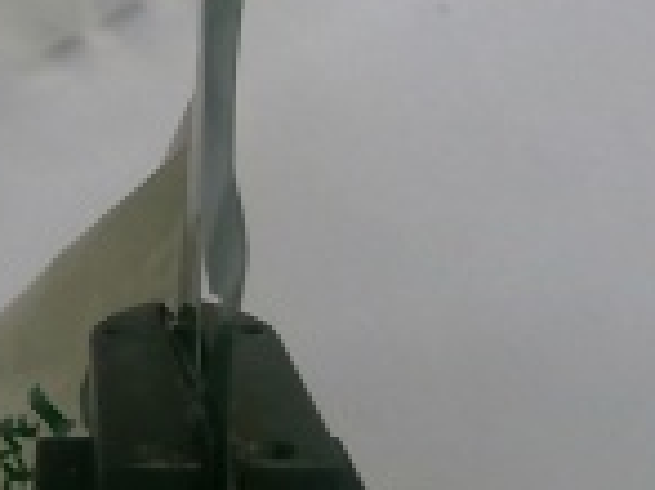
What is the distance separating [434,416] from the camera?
25.2 centimetres

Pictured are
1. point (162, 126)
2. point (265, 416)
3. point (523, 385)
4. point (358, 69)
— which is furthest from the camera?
point (358, 69)

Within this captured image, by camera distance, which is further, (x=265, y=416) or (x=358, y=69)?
(x=358, y=69)

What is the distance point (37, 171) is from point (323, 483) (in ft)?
0.712

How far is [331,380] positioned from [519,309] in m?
0.055

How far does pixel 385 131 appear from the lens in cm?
30.3

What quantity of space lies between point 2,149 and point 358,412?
0.129 metres

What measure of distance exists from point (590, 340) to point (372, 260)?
0.059 m

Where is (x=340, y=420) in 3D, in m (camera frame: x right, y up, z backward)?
(0.003, -0.044, -0.248)

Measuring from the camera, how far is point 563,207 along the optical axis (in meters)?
0.296

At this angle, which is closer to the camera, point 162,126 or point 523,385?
point 523,385

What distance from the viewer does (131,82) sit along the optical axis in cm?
30.0

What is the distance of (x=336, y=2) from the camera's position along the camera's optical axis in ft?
1.081

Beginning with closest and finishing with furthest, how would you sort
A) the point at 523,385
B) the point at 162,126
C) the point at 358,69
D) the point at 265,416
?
the point at 265,416, the point at 523,385, the point at 162,126, the point at 358,69

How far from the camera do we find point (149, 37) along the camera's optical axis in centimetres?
31.1

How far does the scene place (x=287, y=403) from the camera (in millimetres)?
91

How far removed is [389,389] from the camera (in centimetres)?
25.5

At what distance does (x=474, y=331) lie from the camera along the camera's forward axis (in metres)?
0.268

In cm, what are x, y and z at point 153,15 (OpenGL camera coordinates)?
(-5.6, 7.4, -31.6)

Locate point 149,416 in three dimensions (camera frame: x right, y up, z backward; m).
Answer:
(-0.017, -0.016, -0.089)

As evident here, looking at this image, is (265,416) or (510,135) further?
(510,135)

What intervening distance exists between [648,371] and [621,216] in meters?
0.049

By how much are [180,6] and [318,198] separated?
85 millimetres
